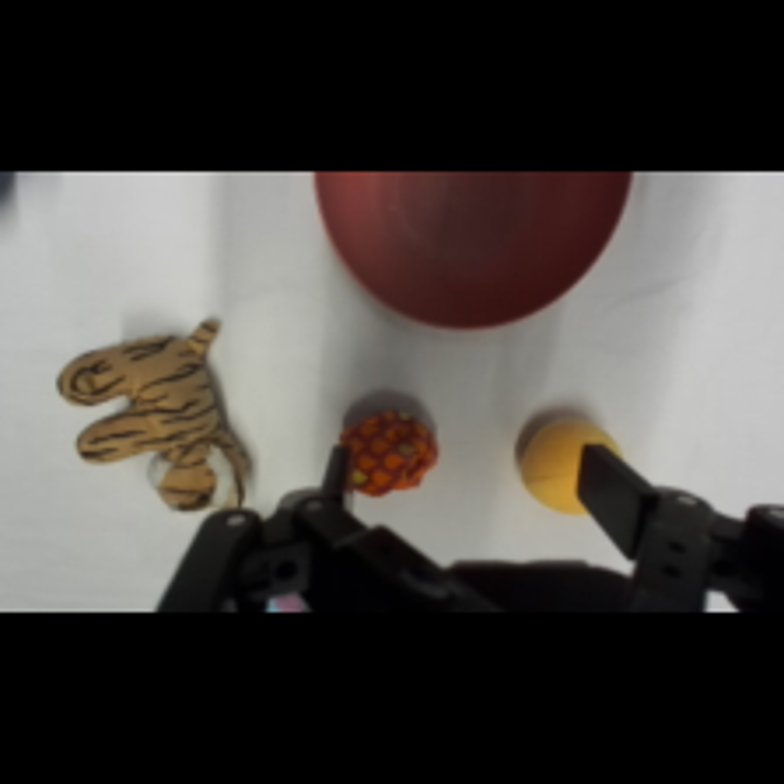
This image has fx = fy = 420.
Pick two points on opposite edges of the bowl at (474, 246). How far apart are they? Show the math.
Physical size ≈ 15.6 cm
Opposite edges: (337, 250), (600, 250)
Size in the image = 600 − 337 = 263 px
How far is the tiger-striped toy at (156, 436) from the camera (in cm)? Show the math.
Physical size ≈ 11.3 cm
Opposite edges: (134, 341), (173, 504)
Size in the image = √((173 − 134)² + (504 − 341)²) = 168 px
Distance from the camera = focal length × physical size / size in the image = 420 × 11.3 / 168 = 28.2 cm
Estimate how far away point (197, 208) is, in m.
0.294
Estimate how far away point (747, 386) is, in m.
0.324
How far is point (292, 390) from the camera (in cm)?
32.6
